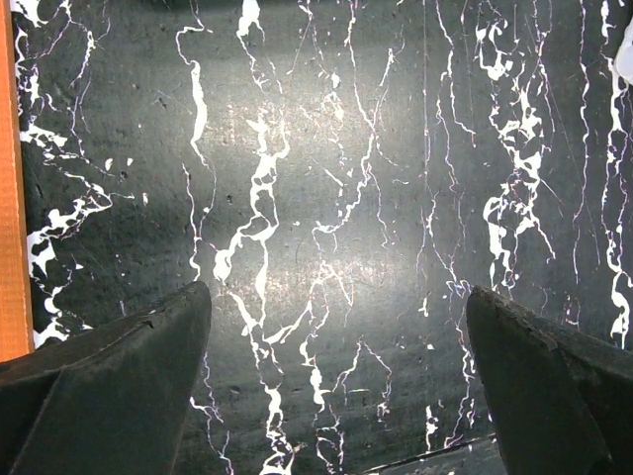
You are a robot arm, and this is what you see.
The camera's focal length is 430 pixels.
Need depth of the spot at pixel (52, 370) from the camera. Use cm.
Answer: 7.6
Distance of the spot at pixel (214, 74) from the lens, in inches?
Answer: 10.8
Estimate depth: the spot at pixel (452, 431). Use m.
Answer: 0.362
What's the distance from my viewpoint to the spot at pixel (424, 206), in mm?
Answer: 325
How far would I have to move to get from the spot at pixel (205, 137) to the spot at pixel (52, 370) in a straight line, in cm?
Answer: 22.1
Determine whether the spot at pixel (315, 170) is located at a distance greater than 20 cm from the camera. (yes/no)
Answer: yes
